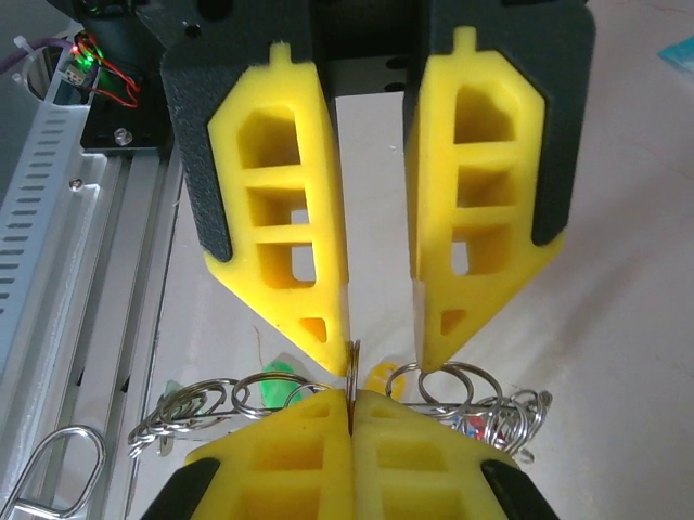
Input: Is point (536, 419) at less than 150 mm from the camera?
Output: No.
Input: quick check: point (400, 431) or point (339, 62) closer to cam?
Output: point (400, 431)
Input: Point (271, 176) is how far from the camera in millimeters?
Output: 78
